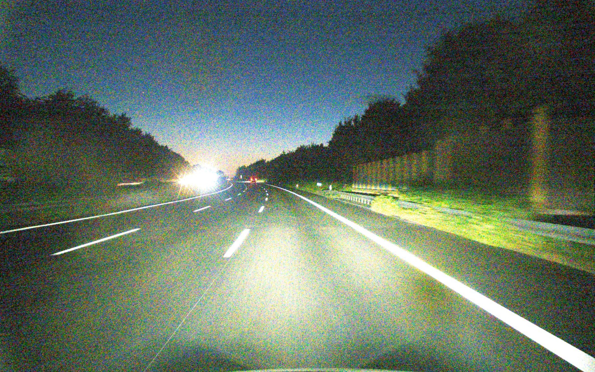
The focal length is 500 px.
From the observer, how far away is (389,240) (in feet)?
45.4

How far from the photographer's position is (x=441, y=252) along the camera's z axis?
1156 cm

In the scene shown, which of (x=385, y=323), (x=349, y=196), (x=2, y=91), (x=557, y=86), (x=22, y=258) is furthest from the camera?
(x=2, y=91)

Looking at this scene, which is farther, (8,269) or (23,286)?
(8,269)

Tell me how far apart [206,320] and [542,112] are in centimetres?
1267

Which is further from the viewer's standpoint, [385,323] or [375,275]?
[375,275]

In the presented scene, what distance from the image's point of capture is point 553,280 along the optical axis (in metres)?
8.26

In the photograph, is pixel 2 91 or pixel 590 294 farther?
pixel 2 91

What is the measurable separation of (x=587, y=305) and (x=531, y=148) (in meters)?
9.53

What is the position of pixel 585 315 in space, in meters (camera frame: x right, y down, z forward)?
(3.33, 1.49, 5.89)

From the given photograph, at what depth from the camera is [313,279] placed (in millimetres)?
8259

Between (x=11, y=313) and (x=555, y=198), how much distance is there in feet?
45.5

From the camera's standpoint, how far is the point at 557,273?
879 centimetres

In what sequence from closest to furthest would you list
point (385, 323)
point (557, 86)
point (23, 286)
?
point (385, 323)
point (23, 286)
point (557, 86)

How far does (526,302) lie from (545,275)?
238 cm

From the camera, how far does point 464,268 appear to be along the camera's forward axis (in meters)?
9.25

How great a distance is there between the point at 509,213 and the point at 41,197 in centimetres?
1852

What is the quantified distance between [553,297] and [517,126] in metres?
10.4

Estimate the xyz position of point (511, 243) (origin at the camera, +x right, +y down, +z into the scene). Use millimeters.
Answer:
(5193, 1429, 12420)

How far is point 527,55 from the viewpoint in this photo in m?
18.2

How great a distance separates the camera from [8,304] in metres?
6.39

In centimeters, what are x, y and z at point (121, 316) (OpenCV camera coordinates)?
(-212, 148, 585)

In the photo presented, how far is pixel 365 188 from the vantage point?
45.0 m
